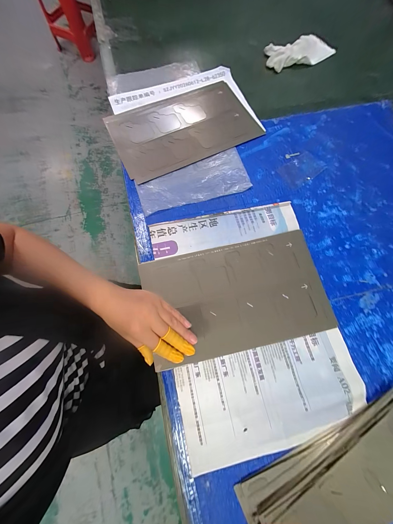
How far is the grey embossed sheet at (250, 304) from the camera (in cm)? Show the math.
Endpoints: (142, 287), (307, 247)
Real span ≈ 28.9 cm
Span in the image = sqrt((307 - 142)^2 + (287 - 247)^2) = 170 px
Focal length ≈ 190 px
Distance from the camera = focal length * real span / span in the image = 190 * 28.9 / 170 = 32.3 cm
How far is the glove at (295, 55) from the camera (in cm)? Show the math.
Endpoints: (265, 65), (335, 50)
Real span ≈ 18.2 cm
Span in the image = sqrt((335 - 265)^2 + (65 - 50)^2) = 72 px
Distance from the camera = focal length * real span / span in the image = 190 * 18.2 / 72 = 48.0 cm
